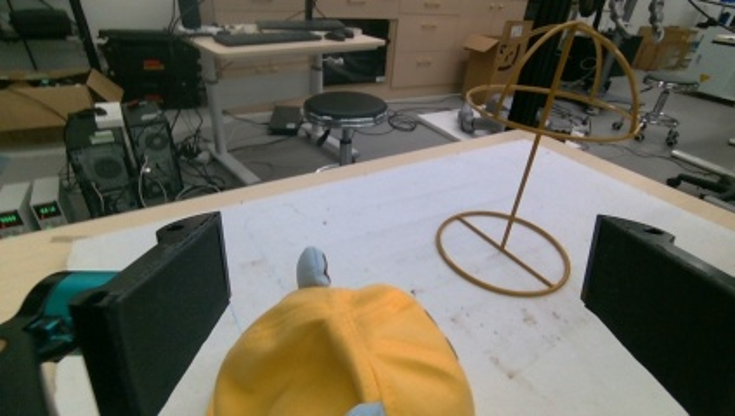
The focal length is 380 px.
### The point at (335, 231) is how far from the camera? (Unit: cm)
47.6cm

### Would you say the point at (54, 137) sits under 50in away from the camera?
no

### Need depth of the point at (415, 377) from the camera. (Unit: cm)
18.8cm

